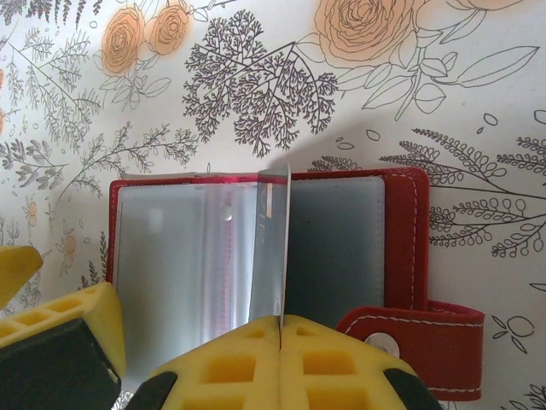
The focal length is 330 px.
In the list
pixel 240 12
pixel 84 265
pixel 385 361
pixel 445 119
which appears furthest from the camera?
pixel 84 265

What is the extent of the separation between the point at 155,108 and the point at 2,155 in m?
0.19

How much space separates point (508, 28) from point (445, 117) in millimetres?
29

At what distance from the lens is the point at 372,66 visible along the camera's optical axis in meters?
0.12

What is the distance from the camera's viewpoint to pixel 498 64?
0.10 meters

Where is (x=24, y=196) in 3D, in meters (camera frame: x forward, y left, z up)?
(0.248, 0.189, 0.006)

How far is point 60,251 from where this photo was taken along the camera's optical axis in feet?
0.71

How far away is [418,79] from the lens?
0.356ft

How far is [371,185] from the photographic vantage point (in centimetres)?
10.7

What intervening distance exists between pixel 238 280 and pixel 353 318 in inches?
2.34

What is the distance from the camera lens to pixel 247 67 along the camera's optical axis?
0.14 metres

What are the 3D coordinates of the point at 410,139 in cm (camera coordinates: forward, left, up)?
(10.9, -4.4, 2.1)

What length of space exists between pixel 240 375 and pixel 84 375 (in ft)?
0.25

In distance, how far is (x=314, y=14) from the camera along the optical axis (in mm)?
130

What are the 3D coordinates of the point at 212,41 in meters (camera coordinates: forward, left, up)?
(0.157, 0.030, 0.077)

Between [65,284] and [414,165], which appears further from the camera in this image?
[65,284]

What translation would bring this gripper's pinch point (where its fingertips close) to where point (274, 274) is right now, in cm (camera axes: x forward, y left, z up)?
(1.2, 0.2, 1.4)

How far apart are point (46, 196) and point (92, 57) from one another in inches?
3.96

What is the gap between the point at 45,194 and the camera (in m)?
0.23

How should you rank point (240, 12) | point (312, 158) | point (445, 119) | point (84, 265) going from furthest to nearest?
point (84, 265)
point (240, 12)
point (312, 158)
point (445, 119)

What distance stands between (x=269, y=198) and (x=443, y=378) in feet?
0.24

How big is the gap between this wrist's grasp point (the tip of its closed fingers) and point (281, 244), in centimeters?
2.5

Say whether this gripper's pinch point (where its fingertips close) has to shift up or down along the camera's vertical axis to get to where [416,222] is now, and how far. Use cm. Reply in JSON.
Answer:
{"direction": "up", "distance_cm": 3.0}

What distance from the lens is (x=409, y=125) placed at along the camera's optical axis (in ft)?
0.36

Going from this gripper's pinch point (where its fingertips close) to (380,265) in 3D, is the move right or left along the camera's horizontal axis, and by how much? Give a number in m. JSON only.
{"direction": "right", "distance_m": 0.032}

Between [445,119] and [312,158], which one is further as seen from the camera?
[312,158]
